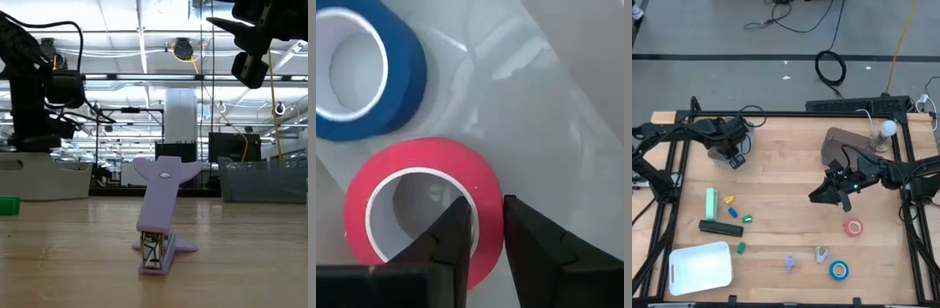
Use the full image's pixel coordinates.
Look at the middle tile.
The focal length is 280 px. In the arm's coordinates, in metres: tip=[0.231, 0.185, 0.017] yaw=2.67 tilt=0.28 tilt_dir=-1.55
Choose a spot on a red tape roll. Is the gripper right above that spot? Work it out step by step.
Red tape roll: pixel (423, 210)
Going straight down, the gripper lands at: (484, 205)
Offset right in the picture ≈ -0.031 m
Offset up in the picture ≈ -0.009 m
Picture right, in the arm's axes = (cos(yaw), sin(yaw)) = (cos(2.67), sin(2.67)) = (-0.891, 0.454)
Picture up, in the arm's axes = (-sin(yaw), cos(yaw)) = (-0.454, -0.891)
Move = offset right * picture right + offset up * picture up = -0.031 * (-0.891, 0.454) + (-0.009) * (-0.454, -0.891) = (0.032, -0.006) m
Target = tip + move = (0.231, 0.185) + (0.032, -0.006) = (0.263, 0.179) m
Length of the move = sqrt(0.032^2 + (-0.006)^2) = 0.033 m
Lined up (within 0.02 m)? 0.033 >= 0.02, so no
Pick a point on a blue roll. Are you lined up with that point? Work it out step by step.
Blue roll: pixel (346, 70)
Going straight down, the gripper lands at: (484, 205)
Offset right in the picture ≈ -0.068 m
Offset up in the picture ≈ 0.058 m
Picture right, in the arm's axes = (cos(yaw), sin(yaw)) = (cos(2.67), sin(2.67)) = (-0.891, 0.454)
Picture up, in the arm's axes = (-sin(yaw), cos(yaw)) = (-0.454, -0.891)
Move = offset right * picture right + offset up * picture up = -0.068 * (-0.891, 0.454) + 0.058 * (-0.454, -0.891) = (0.034, -0.083) m
Target = tip + move = (0.231, 0.185) + (0.034, -0.083) = (0.265, 0.102) m
Length of the move = sqrt(0.034^2 + (-0.083)^2) = 0.090 m
Lined up (within 0.02 m)? 0.090 >= 0.02, so no
